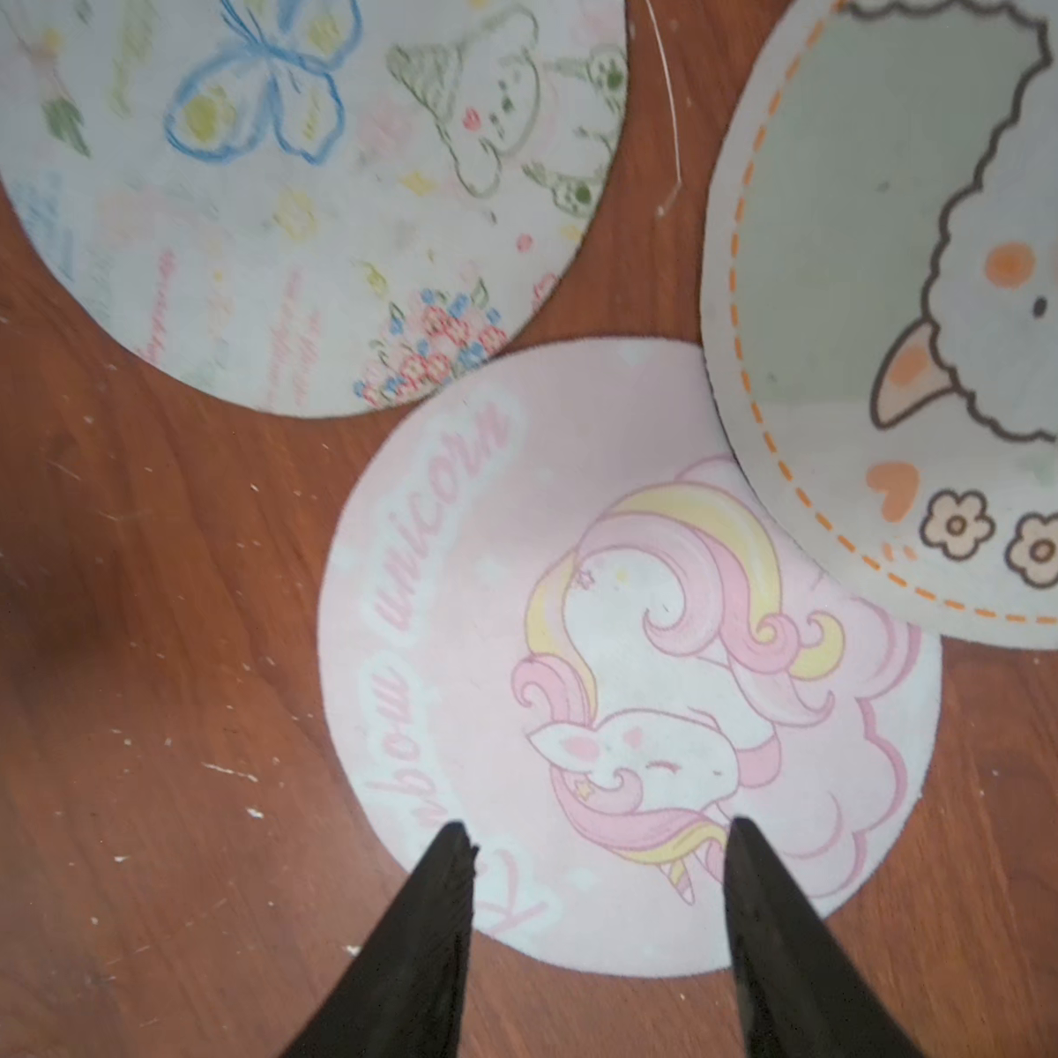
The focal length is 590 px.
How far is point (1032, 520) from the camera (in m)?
0.154
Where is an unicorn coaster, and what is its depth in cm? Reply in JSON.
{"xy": [599, 670], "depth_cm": 17.3}
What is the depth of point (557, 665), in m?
0.174
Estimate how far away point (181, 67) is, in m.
0.157
